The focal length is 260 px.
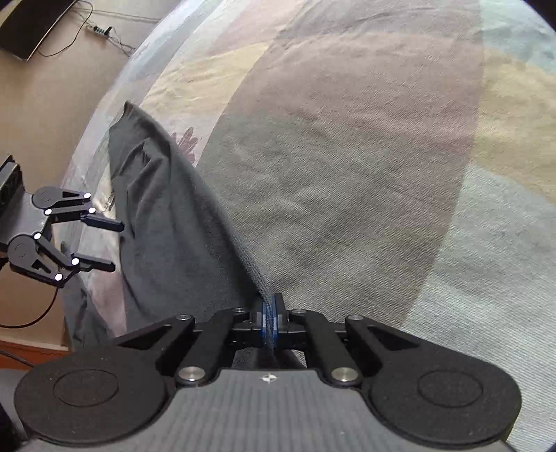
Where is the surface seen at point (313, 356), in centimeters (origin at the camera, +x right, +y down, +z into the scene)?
(1.3, 3.6, 7.5)

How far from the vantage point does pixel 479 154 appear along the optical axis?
0.111m

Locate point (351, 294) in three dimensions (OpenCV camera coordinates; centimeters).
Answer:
(4.6, 3.1, 14.2)

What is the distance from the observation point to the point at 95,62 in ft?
3.886

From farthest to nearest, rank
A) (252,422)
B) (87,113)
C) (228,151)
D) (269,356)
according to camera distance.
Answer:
(87,113), (228,151), (269,356), (252,422)

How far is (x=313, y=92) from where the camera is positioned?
192mm

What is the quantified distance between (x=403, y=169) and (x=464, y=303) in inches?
3.36

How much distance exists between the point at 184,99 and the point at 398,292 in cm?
37.1

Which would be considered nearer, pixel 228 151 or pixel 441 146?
pixel 441 146

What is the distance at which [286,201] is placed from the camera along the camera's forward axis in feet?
0.597

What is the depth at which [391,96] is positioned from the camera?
15.1 cm

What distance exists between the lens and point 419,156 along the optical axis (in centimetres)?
13.4

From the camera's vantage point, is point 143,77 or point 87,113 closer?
point 143,77

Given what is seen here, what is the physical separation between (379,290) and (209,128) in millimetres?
237

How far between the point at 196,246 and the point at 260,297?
8.4 cm

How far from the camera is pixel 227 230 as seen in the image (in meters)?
0.203

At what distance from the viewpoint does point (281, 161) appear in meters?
0.193

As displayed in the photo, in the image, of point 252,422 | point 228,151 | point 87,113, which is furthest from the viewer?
point 87,113

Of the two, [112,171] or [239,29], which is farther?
[112,171]

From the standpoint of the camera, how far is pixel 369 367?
66mm

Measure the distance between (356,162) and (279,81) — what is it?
12.9 cm

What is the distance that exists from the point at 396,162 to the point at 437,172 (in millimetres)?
28

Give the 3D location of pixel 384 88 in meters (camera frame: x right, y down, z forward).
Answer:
(0.084, -0.113, 0.155)
